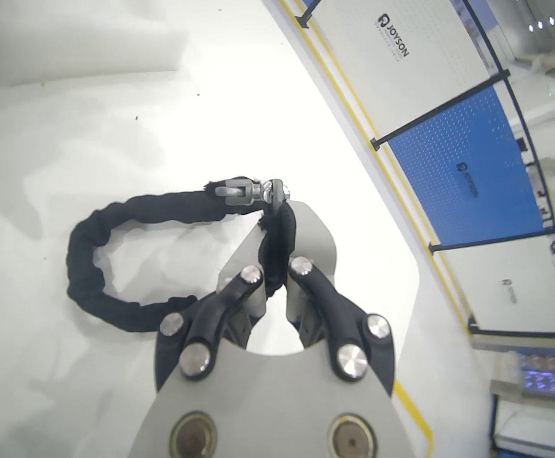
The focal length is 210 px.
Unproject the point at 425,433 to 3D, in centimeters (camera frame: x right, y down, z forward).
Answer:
(126.7, 180.6, 158.2)

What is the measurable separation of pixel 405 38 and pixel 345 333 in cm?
257.9

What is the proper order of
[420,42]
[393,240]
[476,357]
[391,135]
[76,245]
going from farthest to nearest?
1. [476,357]
2. [391,135]
3. [420,42]
4. [393,240]
5. [76,245]

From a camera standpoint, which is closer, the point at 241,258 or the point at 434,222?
the point at 241,258

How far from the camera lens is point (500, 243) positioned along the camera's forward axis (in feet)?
6.580

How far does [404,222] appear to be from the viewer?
7.481 ft

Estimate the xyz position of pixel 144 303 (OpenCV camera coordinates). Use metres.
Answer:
(-0.111, 0.068, 0.170)

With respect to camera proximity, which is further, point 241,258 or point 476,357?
point 476,357

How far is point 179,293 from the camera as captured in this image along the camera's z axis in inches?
7.34

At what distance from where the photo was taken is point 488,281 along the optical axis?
2.231 meters

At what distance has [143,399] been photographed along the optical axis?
15.3cm

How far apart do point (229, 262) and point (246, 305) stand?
22mm

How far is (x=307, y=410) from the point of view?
47 mm

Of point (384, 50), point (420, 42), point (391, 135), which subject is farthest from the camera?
point (391, 135)

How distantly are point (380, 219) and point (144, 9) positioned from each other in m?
0.475

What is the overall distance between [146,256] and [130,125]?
0.126 m

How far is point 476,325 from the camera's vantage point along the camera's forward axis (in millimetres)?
2541

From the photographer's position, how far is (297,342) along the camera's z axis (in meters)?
0.248

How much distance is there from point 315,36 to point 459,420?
172.33 inches

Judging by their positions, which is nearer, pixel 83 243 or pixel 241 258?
pixel 241 258

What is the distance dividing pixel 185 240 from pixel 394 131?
2572mm

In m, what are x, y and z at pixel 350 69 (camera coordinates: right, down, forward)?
(0.770, -1.589, 2.096)

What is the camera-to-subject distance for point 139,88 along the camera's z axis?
204mm
